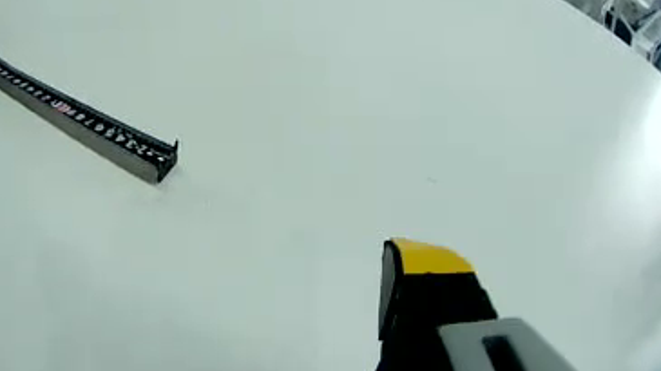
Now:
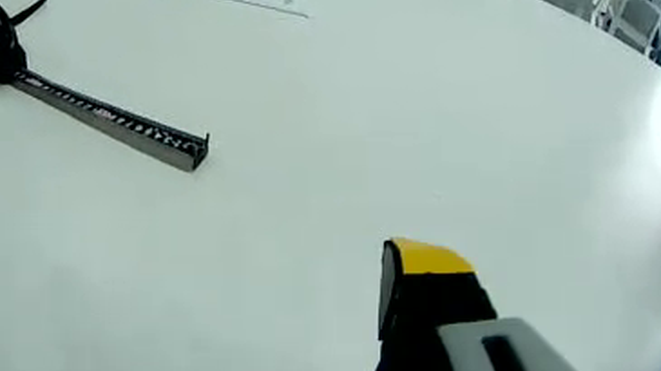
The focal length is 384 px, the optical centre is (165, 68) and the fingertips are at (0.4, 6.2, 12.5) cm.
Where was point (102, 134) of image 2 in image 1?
[59, 131]
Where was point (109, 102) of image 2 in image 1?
[68, 93]
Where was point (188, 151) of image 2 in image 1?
[153, 161]
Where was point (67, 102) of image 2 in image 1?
[25, 91]
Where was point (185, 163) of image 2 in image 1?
[149, 173]
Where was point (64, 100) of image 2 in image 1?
[21, 89]
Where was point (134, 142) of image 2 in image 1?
[94, 143]
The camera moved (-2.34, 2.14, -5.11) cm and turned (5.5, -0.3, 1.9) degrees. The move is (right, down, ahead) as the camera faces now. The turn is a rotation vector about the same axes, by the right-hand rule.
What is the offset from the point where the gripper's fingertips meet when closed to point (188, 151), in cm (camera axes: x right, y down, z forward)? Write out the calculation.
In image 1: (153, 161)
Lens distortion: small
With the camera's turn undone = (153, 161) rotated by (-5.5, 0.3, -1.9) degrees = (158, 201)
Disparity in y = 201 - 151 = 50 px
Pixels from centre = 201 - 68 = 133 px
Depth = (focal length × move down - pixels from centre × move ahead) / disparity = (384 × 2.14 - 133 × (-5.11)) / 50 = (821.76 - (-679.63)) / 50 = 1501.39 / 50 = 30.0 cm
Right of the camera ≈ 1.9 cm
Down from the camera ≈ 6.6 cm
From the fingertips = (right, down, depth) - fingertips = (1.9, 6.6, 30.0) - (0.4, 6.2, 12.5) = (1.5, 0.4, 17.5) cm
Is that point where the fingertips would close? no
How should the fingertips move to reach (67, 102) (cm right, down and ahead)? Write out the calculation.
In image 1: (25, 91)
Lens distortion: too large to triangulate
Estimated depth ≈ 36.7 cm
Right of the camera ≈ -9.6 cm
Down from the camera ≈ 3.3 cm
From the fingertips = (right, down, depth) - fingertips = (-9.6, 3.3, 36.7) - (0.4, 6.2, 12.5) = (-10.0, -2.9, 24.2) cm
Is that point where the fingertips would close? no
